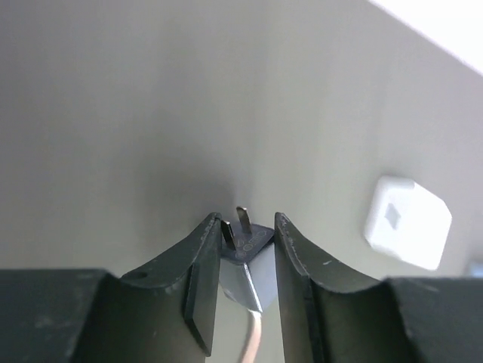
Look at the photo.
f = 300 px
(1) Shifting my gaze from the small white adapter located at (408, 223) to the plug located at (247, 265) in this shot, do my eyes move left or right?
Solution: left
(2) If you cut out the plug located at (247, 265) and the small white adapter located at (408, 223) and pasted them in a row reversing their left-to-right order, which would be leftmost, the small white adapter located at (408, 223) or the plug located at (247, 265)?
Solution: the small white adapter
